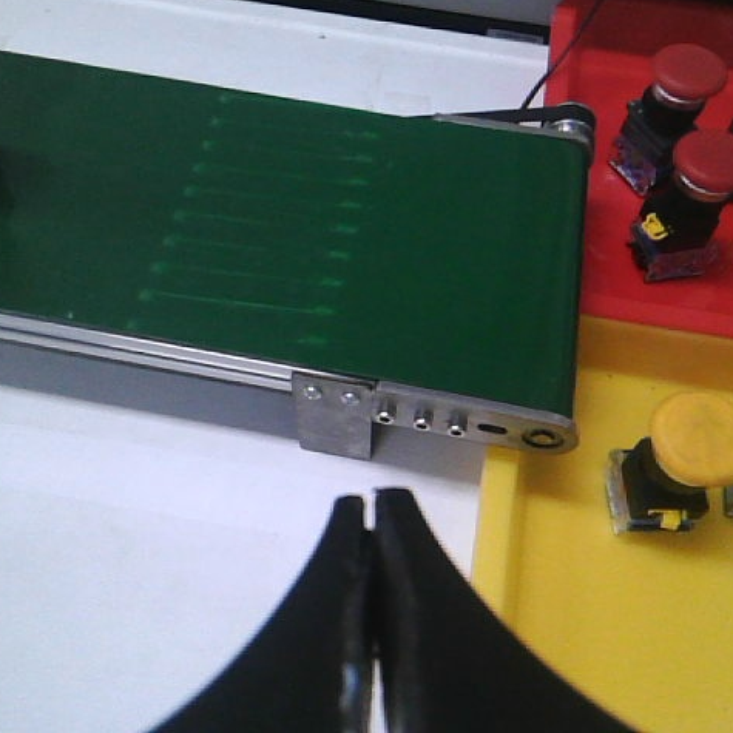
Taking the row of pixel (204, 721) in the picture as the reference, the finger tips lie above it.
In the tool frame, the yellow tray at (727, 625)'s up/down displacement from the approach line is 14.9 centimetres down.
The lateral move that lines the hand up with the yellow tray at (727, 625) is 14.5 centimetres right.
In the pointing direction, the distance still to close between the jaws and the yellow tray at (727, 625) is 15.9 centimetres.
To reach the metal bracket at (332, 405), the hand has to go left.
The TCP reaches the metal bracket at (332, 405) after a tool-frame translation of 1.9 centimetres left, 6.2 centimetres down and 18.7 centimetres forward.
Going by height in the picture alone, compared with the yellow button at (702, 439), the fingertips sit lower.
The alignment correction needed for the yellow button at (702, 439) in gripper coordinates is 11.7 centimetres right and 5.8 centimetres down.
